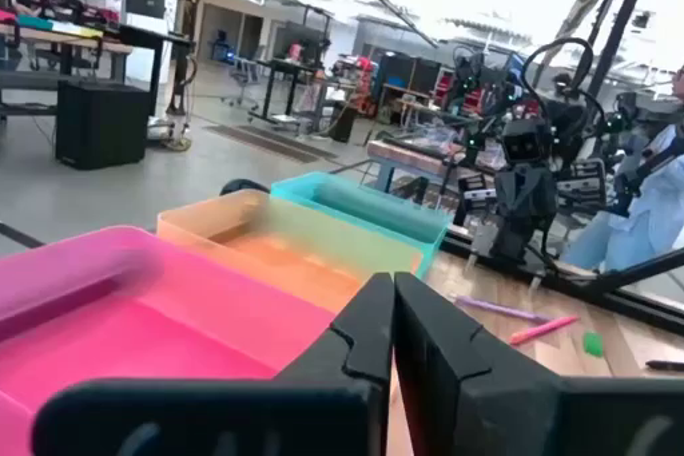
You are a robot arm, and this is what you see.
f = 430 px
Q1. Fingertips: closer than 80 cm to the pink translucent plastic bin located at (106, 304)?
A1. Yes

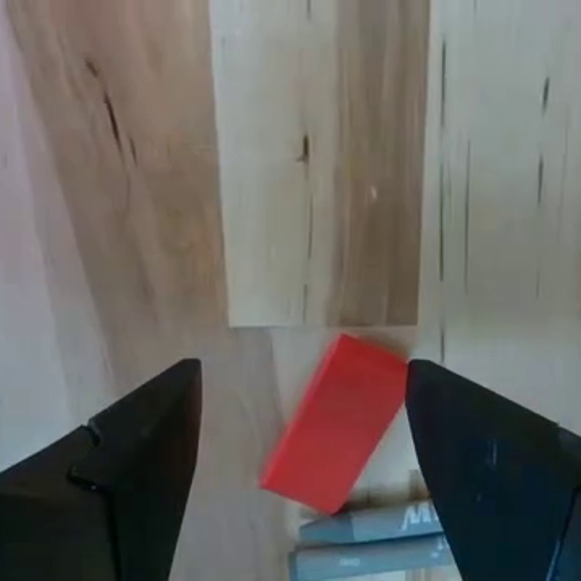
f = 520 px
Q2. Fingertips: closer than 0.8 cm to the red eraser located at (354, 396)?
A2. No

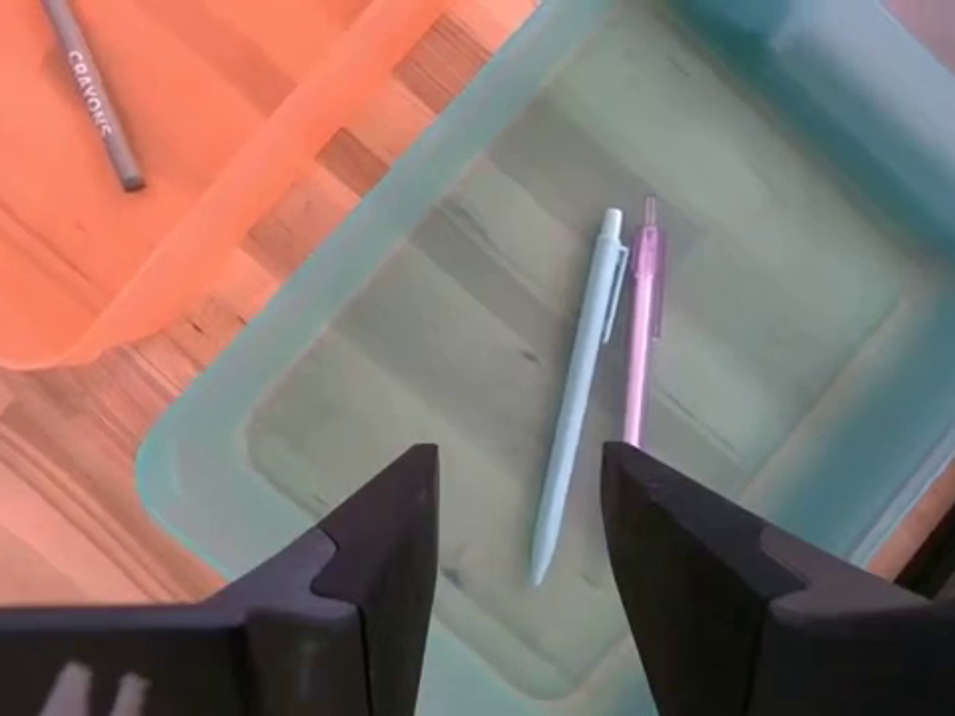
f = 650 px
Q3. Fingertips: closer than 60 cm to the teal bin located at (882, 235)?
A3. Yes

